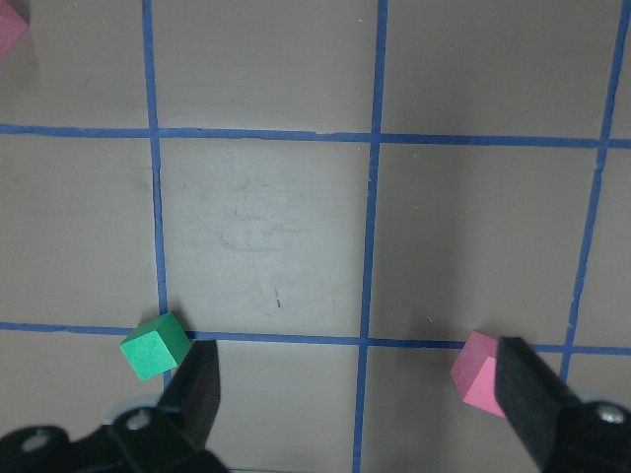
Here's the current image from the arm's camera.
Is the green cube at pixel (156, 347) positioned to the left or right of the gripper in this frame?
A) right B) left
B) left
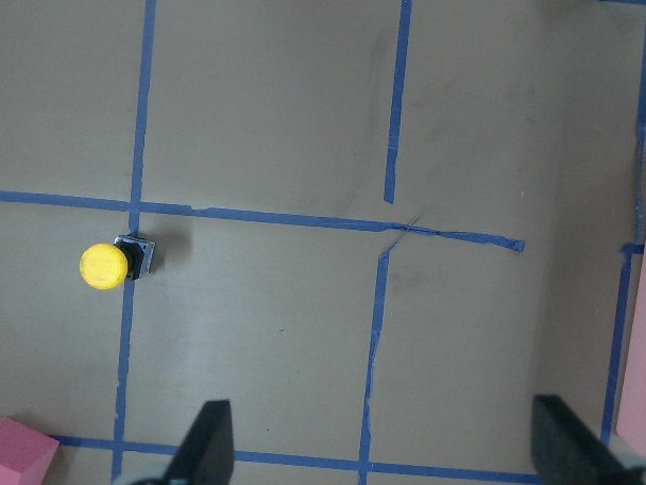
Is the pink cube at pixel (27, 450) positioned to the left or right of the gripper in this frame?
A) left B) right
A) left
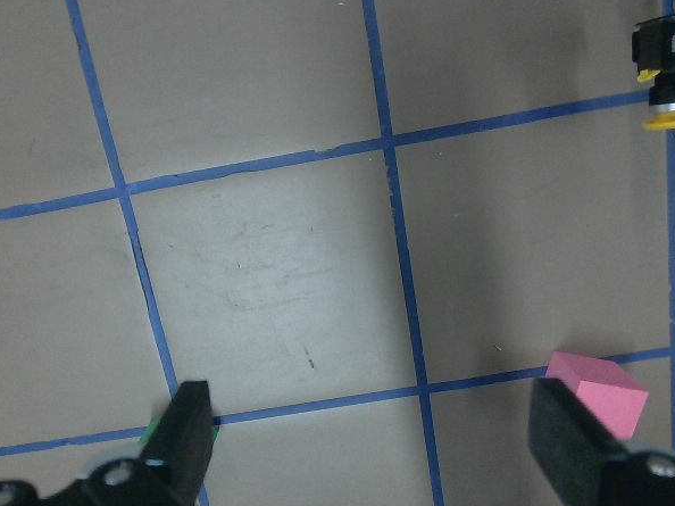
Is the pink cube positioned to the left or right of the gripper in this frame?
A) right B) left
A) right
